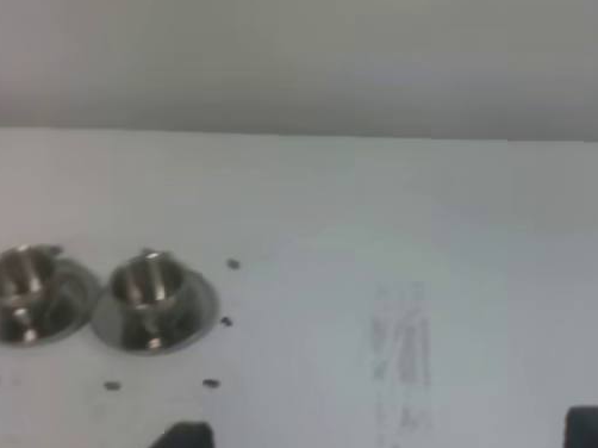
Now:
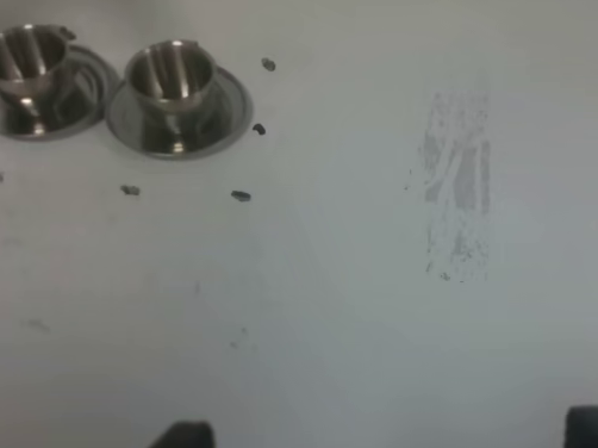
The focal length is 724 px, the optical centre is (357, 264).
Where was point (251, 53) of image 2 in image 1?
[218, 255]
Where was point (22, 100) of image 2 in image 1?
[16, 311]
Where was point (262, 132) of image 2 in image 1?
[229, 324]
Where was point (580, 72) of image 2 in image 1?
[502, 256]
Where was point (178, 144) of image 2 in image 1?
[155, 341]
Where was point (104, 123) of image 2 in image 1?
[89, 326]
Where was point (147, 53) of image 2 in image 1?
[126, 265]
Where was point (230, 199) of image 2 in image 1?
[201, 387]
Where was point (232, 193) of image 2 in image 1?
[203, 382]
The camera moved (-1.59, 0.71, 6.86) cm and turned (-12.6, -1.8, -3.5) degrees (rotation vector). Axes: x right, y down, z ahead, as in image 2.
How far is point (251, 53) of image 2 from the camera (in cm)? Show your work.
Same point in image 1: (218, 255)
Lens distortion: small
With the camera's turn undone = (218, 255) rotated by (12.6, 1.8, 3.5) degrees = (244, 85)
Shift in y = 85 - 53 = 32 px
Pixels from centre = 85 - 264 = -179 px
Depth = (focal length × move down - pixels from centre × move ahead) / shift = (724 × 0.71 - (-179) × 6.86) / 32 = (514.04 - (-1227.94)) / 32 = 1741.98 / 32 = 54.4 cm
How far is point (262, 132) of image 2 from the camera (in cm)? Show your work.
Same point in image 1: (229, 324)
Lens distortion: small
With the camera's turn undone = (229, 324) rotated by (12.6, 1.8, 3.5) degrees = (253, 157)
Shift in y = 157 - 132 = 25 px
Pixels from centre = 157 - 264 = -107 px
Depth = (focal length × move down - pixels from centre × move ahead) / shift = (724 × 0.71 - (-107) × 6.86) / 25 = (514.04 - (-734.02)) / 25 = 1248.06 / 25 = 49.9 cm
